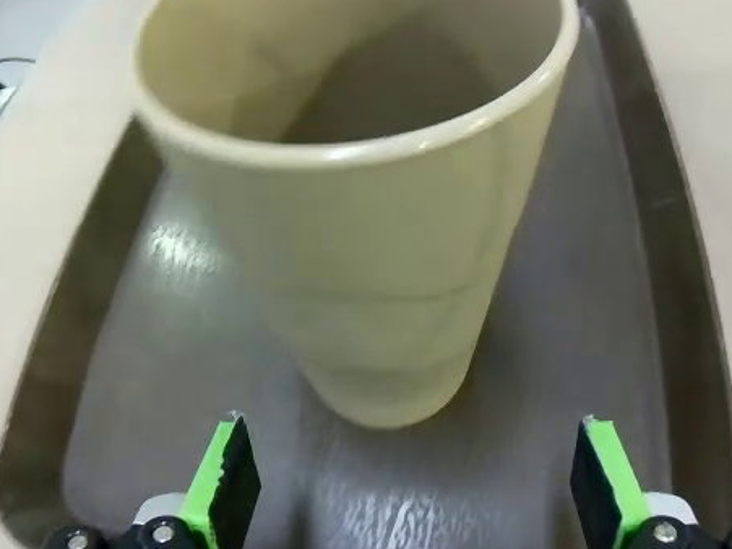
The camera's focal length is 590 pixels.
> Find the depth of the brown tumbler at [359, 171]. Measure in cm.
8.2 centimeters.
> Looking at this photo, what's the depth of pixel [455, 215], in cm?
9.9 centimeters.
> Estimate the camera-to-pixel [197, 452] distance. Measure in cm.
22.1 centimeters.
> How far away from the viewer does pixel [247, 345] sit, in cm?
24.5 centimeters.
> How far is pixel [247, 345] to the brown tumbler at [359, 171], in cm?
17.5 centimeters.
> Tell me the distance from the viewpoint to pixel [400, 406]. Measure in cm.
19.2 centimeters.
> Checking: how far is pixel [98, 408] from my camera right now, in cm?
23.5 centimeters.
